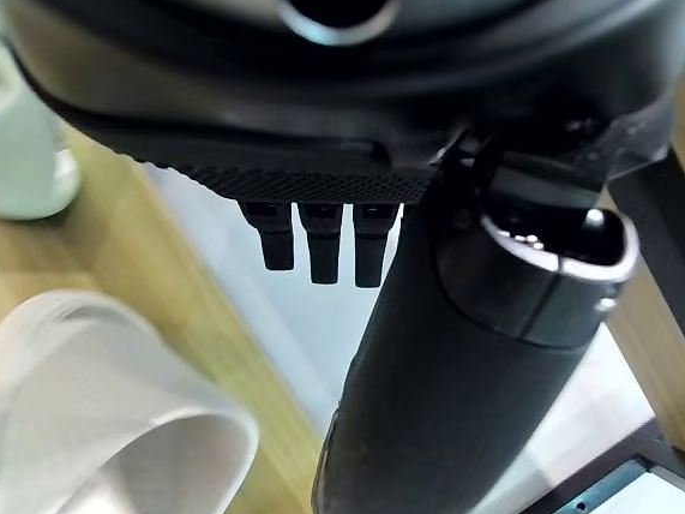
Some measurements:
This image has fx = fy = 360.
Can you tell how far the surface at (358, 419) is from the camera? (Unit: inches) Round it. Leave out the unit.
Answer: 3
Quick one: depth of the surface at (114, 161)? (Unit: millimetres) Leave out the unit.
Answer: 289
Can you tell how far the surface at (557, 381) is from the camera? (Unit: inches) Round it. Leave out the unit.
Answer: 2
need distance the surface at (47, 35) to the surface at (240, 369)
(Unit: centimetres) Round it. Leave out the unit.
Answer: 28
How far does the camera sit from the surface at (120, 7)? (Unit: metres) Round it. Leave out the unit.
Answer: 0.04
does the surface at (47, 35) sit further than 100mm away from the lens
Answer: nope
